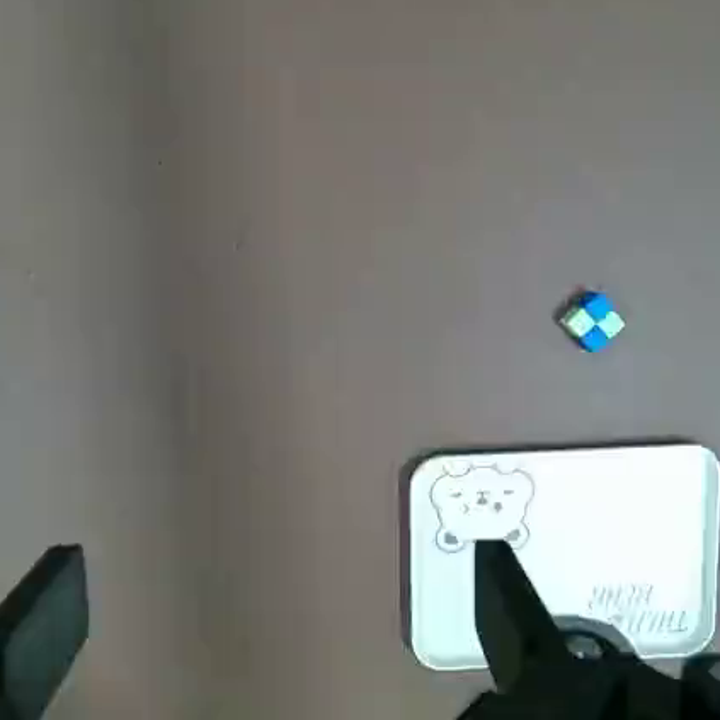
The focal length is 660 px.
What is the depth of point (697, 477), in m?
0.644
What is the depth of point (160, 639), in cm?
64.3
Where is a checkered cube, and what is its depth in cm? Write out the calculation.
Position in the image: (589, 319)
Edge pixels: (573, 301), (612, 339)
Size in pixels = √((612 - 573)² + (339 - 301)²) = 54 px
Actual size ≈ 4.9 cm
Depth = focal length × actual size / size in pixels = 660 × 4.9 / 54 = 59.9 cm
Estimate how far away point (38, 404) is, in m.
0.612
